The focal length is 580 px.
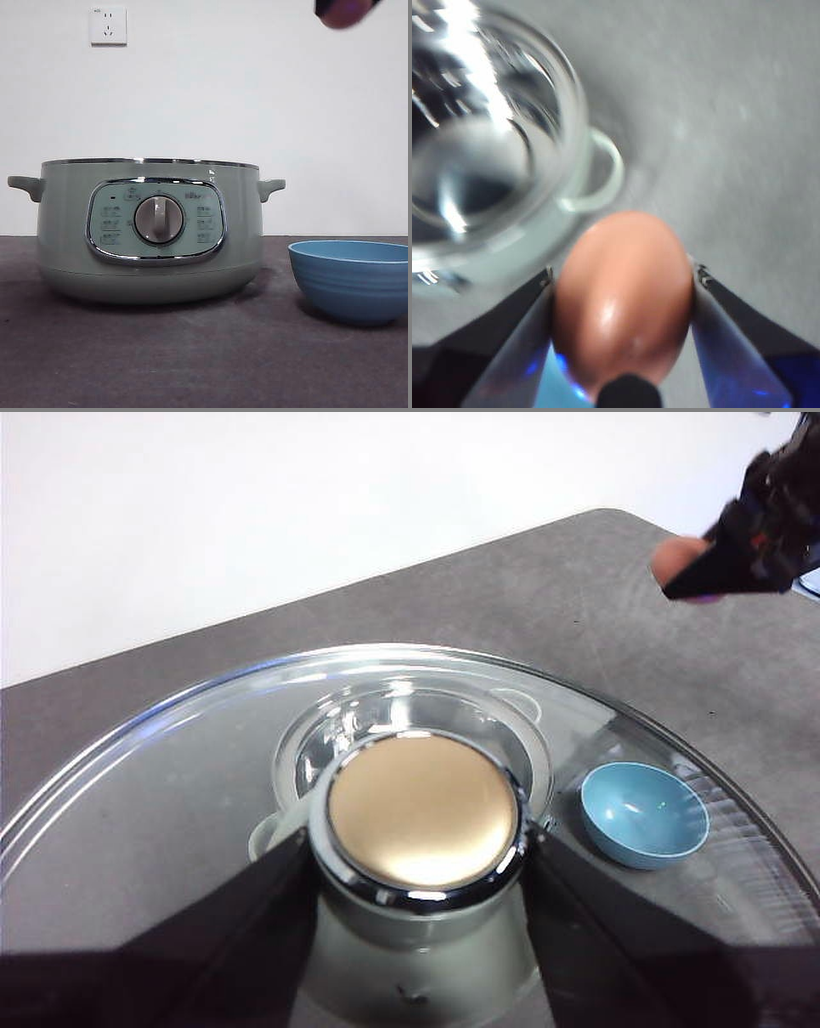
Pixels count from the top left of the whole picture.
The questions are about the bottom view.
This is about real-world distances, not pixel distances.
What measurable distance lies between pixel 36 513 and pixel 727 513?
71.1 cm

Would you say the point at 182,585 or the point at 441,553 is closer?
the point at 182,585

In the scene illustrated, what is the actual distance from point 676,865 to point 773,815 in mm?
136

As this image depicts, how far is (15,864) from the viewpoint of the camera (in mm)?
161

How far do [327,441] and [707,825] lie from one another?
674 mm

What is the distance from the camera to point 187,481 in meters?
0.74

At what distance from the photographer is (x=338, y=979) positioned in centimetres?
11.2

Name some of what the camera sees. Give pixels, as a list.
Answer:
- glass lid [167,836]

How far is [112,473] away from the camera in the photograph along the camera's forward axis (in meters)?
0.69

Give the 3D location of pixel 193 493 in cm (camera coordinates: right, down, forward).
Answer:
(-28.9, -29.2, 75.1)

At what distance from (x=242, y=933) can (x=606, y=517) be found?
47.61 inches

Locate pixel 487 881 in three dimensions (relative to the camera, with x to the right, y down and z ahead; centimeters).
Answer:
(1.1, 2.7, 9.8)

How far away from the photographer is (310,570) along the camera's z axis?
919 millimetres

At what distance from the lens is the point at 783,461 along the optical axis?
378mm

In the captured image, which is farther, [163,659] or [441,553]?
[441,553]

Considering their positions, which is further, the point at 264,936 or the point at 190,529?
the point at 190,529

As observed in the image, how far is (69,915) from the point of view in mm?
511

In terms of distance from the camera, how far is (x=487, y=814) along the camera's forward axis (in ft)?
0.35
